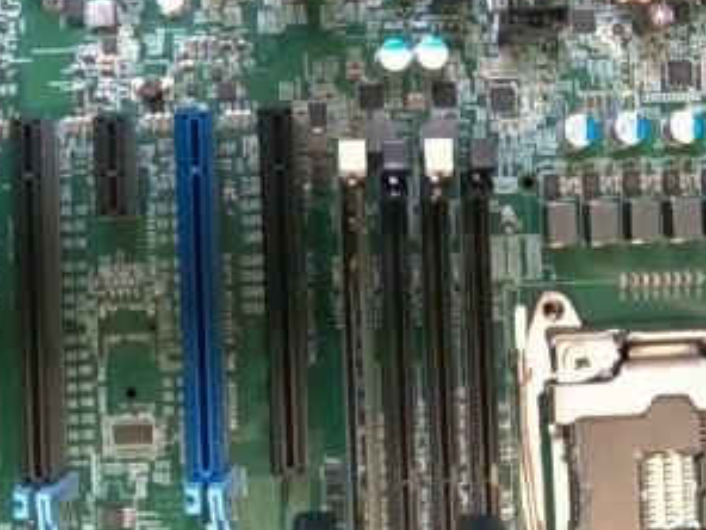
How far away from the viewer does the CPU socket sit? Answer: 242 mm
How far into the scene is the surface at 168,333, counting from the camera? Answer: 238 mm
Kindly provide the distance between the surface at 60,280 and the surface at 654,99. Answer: 157 mm
